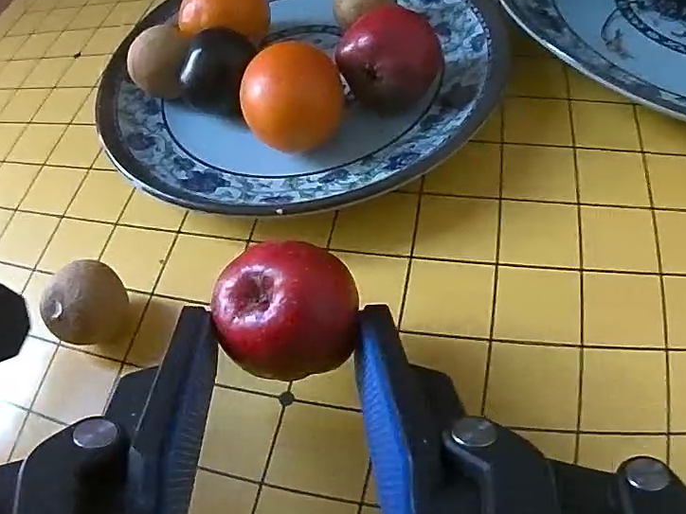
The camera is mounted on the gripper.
**Taking min over x of the image's centre point and the blue-patterned plate at [194, 158], which would be picked, the centre or the object?**
The object

**To bring the red apple at [284, 304] horizontally closer to the brown kiwi at [84, 304], is moving it leftward in the image the wrong way?**
No

**To bring the brown kiwi at [84, 304] toward the red apple at [284, 304], should the gripper drag it rightward in the image?**
Yes

**Of the two sideways gaps around the blue-patterned plate at [194, 158], is the gap to the left border the larger one?**
No

